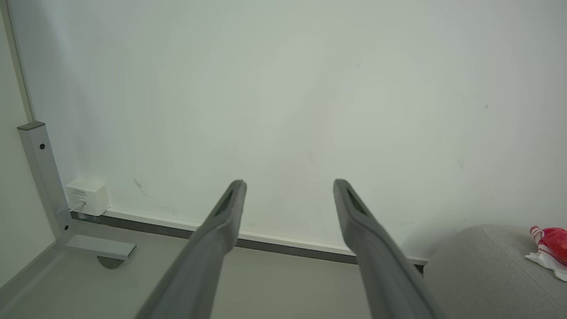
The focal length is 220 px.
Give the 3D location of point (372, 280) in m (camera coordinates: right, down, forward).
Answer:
(0.028, 0.035, 0.066)

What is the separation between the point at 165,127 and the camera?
0.550 m

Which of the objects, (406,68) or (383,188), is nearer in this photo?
(406,68)

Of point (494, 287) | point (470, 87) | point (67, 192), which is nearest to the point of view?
point (494, 287)

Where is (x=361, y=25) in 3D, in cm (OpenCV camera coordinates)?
(16.6, -30.8, 45.0)

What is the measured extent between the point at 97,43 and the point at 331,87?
21.47 inches

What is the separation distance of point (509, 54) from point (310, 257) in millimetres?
767

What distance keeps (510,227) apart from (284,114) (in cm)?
64.8

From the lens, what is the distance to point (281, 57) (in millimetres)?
480

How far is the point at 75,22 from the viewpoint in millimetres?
446

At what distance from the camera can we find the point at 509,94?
1.661 feet

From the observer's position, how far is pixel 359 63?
0.483 m

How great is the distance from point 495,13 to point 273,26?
0.483m

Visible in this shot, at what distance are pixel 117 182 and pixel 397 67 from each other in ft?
2.662

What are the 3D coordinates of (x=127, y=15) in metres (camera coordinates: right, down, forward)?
(-0.336, -0.333, 0.443)

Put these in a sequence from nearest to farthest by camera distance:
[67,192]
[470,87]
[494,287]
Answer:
1. [494,287]
2. [470,87]
3. [67,192]

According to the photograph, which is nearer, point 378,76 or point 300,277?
point 378,76

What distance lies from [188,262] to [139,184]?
684 millimetres

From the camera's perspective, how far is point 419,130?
1.807ft

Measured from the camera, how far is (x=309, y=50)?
472 millimetres

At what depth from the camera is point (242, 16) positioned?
445 millimetres

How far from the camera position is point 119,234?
2.163ft

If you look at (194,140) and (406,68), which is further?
(194,140)
